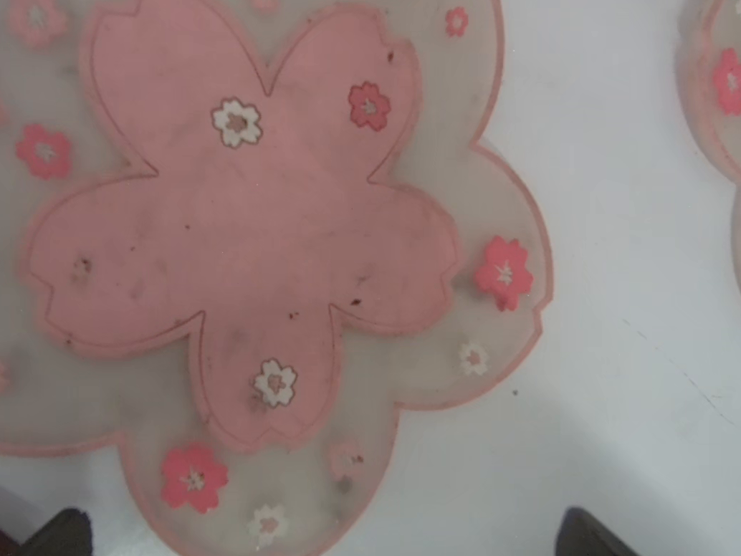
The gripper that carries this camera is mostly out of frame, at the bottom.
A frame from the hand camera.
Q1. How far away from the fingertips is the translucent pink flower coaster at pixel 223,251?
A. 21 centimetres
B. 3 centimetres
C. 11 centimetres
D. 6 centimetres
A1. D

